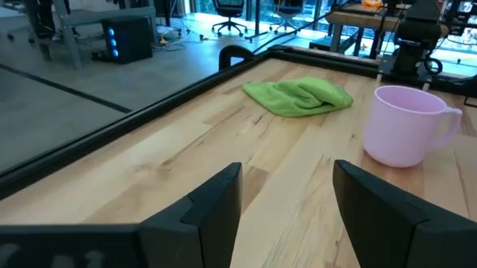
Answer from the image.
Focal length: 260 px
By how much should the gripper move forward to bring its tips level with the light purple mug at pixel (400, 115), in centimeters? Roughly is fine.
The light purple mug at pixel (400, 115) is 20 cm ahead.
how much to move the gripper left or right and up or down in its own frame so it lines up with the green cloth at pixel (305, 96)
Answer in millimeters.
In the gripper frame, pointing the fingers straight at the green cloth at pixel (305, 96) calls for a shift of 64 mm to the right and 51 mm down.
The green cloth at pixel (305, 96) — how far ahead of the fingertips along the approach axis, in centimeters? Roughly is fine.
Something like 35 cm.
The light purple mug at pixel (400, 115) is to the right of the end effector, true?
yes
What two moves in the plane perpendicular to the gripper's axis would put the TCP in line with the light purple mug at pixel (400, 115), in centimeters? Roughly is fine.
To line the gripper up with the light purple mug at pixel (400, 115) in its own frame, it should move 15 cm to the right and 4 cm down.
